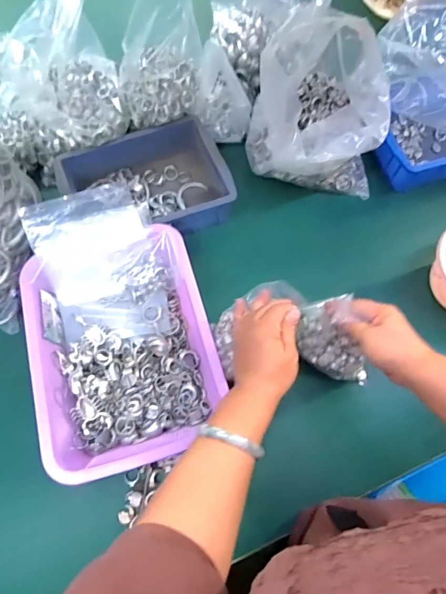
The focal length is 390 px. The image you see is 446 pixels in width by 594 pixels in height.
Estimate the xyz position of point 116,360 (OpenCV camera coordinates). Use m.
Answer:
(-0.145, 0.087, 0.536)

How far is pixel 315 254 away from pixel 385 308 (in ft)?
1.22

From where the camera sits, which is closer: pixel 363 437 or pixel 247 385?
pixel 247 385

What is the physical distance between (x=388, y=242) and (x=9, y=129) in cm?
70.1

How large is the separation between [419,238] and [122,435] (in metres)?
0.62

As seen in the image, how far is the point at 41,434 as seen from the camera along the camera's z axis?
45.3 centimetres

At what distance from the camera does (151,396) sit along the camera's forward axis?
1.733 ft

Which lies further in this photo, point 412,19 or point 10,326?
point 412,19

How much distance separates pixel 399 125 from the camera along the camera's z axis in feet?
2.34

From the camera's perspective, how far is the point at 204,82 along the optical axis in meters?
0.67

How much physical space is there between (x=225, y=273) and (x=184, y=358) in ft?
1.12

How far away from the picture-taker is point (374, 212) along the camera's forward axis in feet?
2.39

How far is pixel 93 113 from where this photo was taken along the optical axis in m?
0.61

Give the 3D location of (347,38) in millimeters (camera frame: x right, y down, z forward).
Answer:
(175, -363, 553)

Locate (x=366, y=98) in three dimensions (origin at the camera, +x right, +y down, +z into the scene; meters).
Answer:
(0.207, -0.287, 0.569)

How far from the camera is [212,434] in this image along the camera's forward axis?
35.3 centimetres

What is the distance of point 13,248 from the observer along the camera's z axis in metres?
0.56

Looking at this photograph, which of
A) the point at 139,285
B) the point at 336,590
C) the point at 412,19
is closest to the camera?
the point at 336,590

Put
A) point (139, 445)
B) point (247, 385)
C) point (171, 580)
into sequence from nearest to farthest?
1. point (171, 580)
2. point (247, 385)
3. point (139, 445)

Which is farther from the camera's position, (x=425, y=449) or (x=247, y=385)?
(x=425, y=449)

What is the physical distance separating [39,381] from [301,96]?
58.3cm

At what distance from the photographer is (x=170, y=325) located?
0.55m

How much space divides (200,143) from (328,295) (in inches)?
15.90
